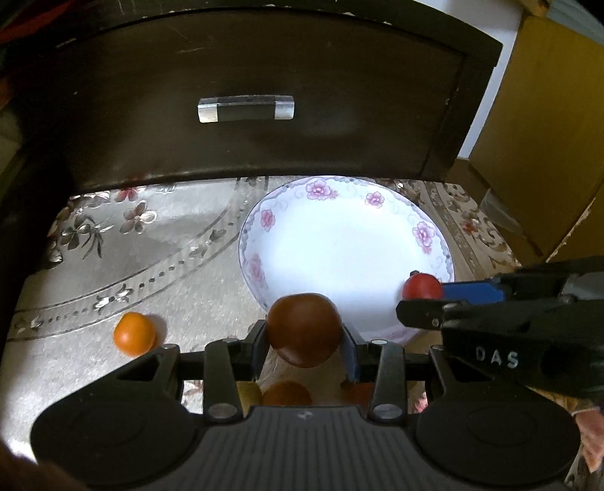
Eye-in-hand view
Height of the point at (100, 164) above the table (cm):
4.2
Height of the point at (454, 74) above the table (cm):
15.4
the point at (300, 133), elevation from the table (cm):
5.5
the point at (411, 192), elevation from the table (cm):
0.0
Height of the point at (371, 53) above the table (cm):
15.3
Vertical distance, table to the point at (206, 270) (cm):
0.0
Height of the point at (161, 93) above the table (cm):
11.1
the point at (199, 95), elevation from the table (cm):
10.3
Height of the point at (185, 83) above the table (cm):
11.7
